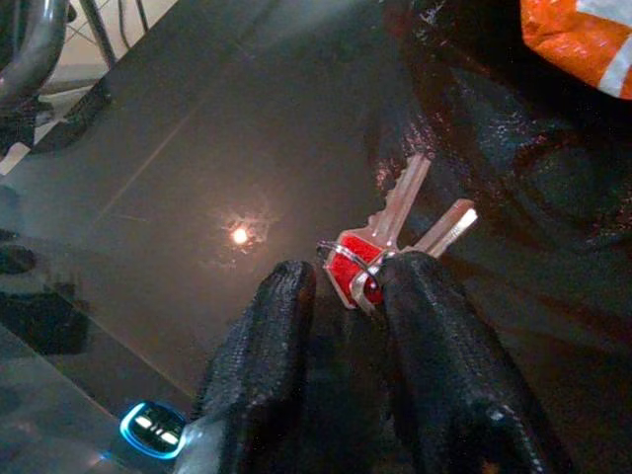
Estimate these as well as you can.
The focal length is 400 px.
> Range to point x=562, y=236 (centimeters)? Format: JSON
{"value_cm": 12.9}
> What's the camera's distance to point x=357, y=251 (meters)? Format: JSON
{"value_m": 0.116}
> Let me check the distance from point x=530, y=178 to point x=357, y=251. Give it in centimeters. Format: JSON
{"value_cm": 7.0}
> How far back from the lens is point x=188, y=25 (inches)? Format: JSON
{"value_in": 7.2}
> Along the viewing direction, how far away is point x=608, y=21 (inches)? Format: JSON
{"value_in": 4.4}
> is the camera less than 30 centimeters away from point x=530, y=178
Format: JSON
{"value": true}
